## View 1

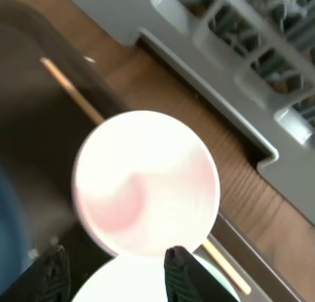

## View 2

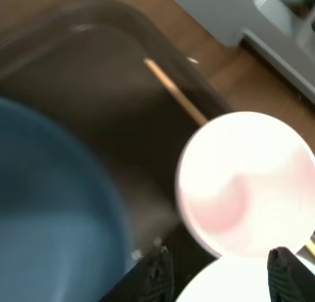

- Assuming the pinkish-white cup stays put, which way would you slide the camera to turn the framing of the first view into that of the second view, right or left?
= left
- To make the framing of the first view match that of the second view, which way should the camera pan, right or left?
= left
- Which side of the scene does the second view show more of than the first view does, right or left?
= left
